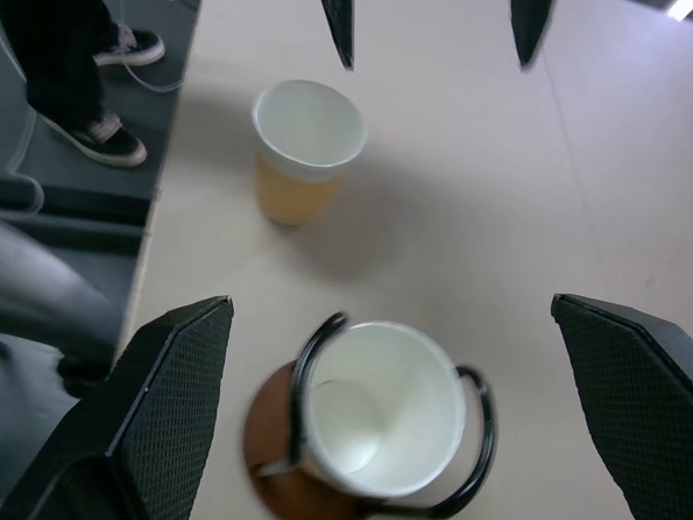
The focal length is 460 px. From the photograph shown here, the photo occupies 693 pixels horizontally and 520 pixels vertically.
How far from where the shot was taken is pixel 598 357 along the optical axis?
0.09m

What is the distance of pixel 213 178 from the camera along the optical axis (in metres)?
0.35

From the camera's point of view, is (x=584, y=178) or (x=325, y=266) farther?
(x=584, y=178)

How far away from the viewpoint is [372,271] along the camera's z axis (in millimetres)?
353

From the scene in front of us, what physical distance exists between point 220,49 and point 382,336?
316 millimetres

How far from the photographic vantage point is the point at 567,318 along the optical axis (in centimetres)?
9.7

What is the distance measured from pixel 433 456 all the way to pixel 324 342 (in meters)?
0.07

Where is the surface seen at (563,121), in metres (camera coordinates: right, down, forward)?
(0.241, -0.154, 0.510)

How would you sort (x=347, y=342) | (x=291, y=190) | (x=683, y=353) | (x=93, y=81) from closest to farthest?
(x=683, y=353) < (x=347, y=342) < (x=291, y=190) < (x=93, y=81)

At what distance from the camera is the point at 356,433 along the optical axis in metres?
0.29

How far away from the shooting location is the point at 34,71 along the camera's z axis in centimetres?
98.3

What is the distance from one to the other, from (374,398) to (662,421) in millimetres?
241

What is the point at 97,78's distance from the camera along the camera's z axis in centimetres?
108.1

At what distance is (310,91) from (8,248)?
33.0 centimetres

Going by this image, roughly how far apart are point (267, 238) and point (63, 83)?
96.3 cm

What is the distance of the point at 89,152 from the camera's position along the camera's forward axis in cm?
113.7

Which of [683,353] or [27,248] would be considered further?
[27,248]

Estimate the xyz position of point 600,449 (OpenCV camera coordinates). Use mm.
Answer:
(47, 35, 84)

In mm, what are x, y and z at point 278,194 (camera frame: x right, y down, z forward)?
(-45, -44, 309)

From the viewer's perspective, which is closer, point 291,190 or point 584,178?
point 291,190

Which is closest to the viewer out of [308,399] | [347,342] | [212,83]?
[308,399]

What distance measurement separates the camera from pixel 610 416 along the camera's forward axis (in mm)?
80

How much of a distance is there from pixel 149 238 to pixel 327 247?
127mm
